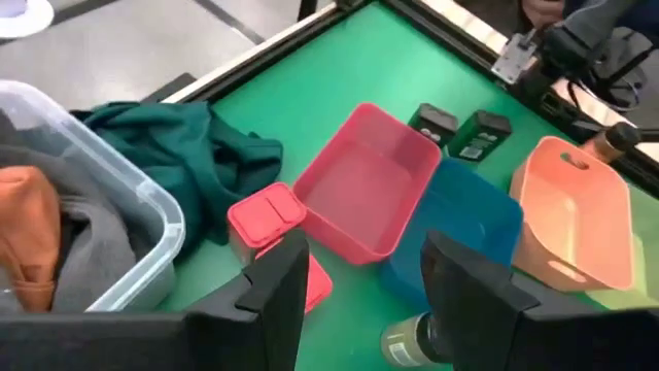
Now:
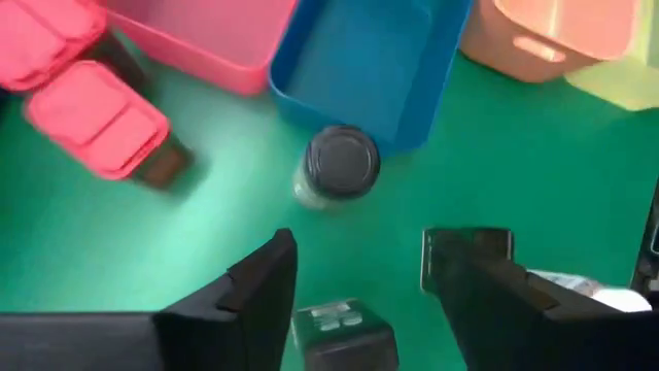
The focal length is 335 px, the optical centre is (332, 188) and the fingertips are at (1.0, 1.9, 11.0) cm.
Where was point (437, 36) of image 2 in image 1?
[492, 249]
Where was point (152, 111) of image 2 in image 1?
[325, 276]
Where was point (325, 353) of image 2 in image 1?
out of view
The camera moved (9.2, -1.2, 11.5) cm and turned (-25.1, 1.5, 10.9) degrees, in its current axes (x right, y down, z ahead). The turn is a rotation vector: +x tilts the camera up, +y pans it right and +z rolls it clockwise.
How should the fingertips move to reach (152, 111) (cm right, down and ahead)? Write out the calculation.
Match in image 1: (325, 276)
Lens distortion: small
Corrected for the turn = (325, 276) rotated by (25.1, -1.5, -10.9) degrees = (319, 128)
Shift in x = 319 - 152 = 167 px
Pixels from centre = 319 - 332 = -13 px
Depth = (focal length * move right - pixels from centre * move ahead) / shift = (335 * 9.2 - (-13) * 11.5) / 167 = (3082 - (-149.5)) / 167 = 3231.5 / 167 = 19.4 cm
Right of the camera = (x - centre x) * depth / focal length = (152 - 332) * 19.4 / 335 = -10.4 cm
Down from the camera = (y - centre y) * depth / focal length = (111 - 188) * 19.4 / 335 = -4.5 cm
From the fingertips = (right, down, depth) - fingertips = (-10.4, -4.5, 19.4) - (1.0, 1.9, 11.0) = (-11.4, -6.4, 8.4) cm
Would the fingertips close on that exact spot? no
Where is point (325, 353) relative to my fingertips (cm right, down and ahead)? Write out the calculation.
Match in image 1: out of view, so can't triangulate
Depth by eye: about 19.2 cm
Right of the camera = (x - centre x) * depth / focal length = (325 - 332) * 19.2 / 335 = -0.4 cm
Down from the camera = (y - centre y) * depth / focal length = (353 - 188) * 19.2 / 335 = 9.5 cm
From the fingertips = (right, down, depth) - fingertips = (-0.4, 9.5, 19.2) - (1.0, 1.9, 11.0) = (-1.4, 7.6, 8.2) cm
Would the fingertips close on that exact spot? no
